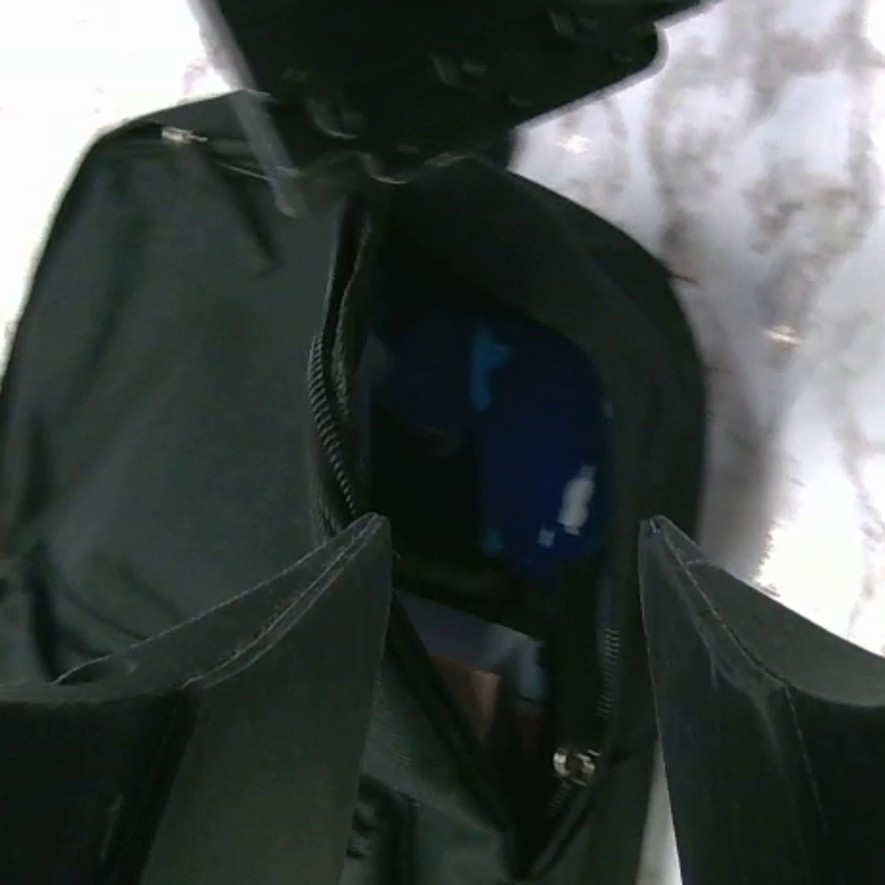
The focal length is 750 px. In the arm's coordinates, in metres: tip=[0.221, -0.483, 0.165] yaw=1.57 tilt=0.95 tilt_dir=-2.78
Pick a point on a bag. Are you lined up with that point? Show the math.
Bag: at (167, 465)
Where the gripper would land if lowered vertically: (627, 501)
Offset right in the picture ≈ -0.162 m
Offset up in the picture ≈ 0.007 m
Picture right, in the arm's axes = (cos(yaw), sin(yaw)) = (cos(1.57), sin(1.57)) = (0.001, 1.000)
Picture up, in the arm's axes = (-sin(yaw), cos(yaw)) = (-1.000, 0.001)
Move = offset right × picture right + offset up × picture up = -0.162 × (0.001, 1.000) + 0.007 × (-1.000, 0.001) = (-0.007, -0.162) m
Goal = tip + move = (0.221, -0.483) + (-0.007, -0.162) = (0.214, -0.645) m
Distance to move = √((-0.007)² + (-0.162)²) = 0.162 m
Lined up (within 0.02 m)? 0.162 ≥ 0.02, so no
